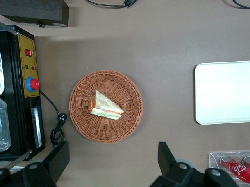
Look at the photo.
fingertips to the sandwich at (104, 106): 38.7cm
